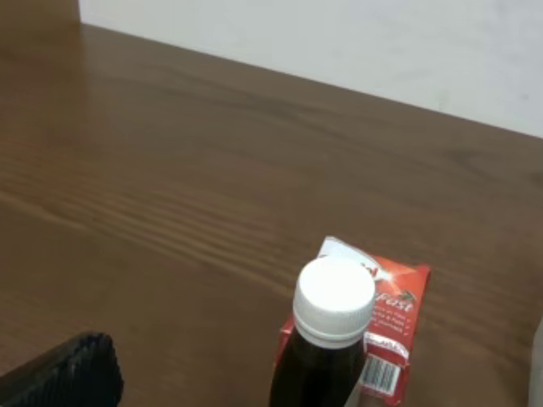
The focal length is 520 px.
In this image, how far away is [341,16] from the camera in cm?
59.2

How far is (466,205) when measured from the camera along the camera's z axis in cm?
44.0

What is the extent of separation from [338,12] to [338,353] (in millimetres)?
488

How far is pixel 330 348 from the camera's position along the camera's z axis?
0.629 ft

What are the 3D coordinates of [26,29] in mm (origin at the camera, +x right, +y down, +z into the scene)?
(-299, -216, 683)

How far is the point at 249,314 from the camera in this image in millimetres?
331

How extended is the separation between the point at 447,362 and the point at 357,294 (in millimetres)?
148

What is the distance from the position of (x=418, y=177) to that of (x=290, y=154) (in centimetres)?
12.3

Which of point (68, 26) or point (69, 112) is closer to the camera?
point (69, 112)

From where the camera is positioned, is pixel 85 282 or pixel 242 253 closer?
pixel 85 282

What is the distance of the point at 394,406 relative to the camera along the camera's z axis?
0.917 ft

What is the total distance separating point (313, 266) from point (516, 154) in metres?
0.41

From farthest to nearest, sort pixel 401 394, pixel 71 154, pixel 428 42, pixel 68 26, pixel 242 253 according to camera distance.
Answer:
1. pixel 68 26
2. pixel 428 42
3. pixel 71 154
4. pixel 242 253
5. pixel 401 394

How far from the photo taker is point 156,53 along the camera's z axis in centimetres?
67.9

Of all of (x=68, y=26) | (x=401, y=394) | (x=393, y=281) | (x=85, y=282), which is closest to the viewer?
(x=401, y=394)

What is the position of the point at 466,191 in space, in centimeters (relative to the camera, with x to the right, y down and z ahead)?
(18.1, -1.1, 46.0)

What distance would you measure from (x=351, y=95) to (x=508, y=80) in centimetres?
18.3

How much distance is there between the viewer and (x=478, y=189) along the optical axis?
46.4cm

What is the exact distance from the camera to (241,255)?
1.229 ft

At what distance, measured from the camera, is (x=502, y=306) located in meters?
0.34

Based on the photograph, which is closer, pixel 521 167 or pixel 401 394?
pixel 401 394

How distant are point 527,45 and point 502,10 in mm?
47

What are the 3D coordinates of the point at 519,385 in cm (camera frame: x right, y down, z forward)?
(14.6, 10.7, 29.2)
